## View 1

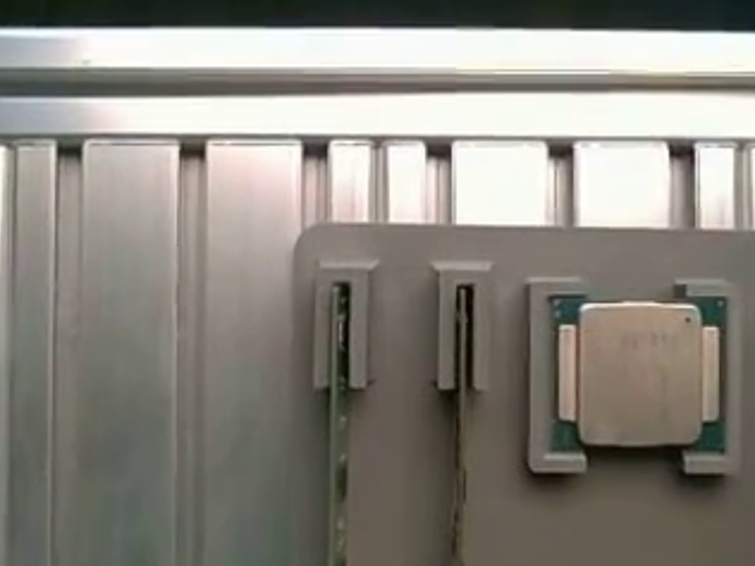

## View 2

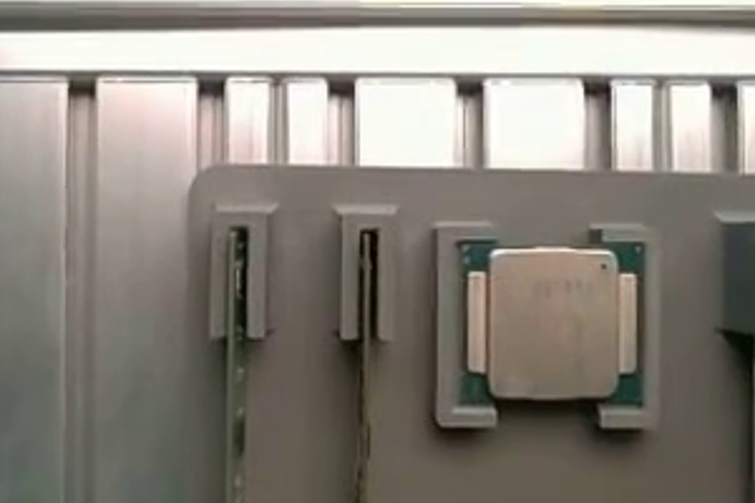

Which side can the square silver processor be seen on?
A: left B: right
B
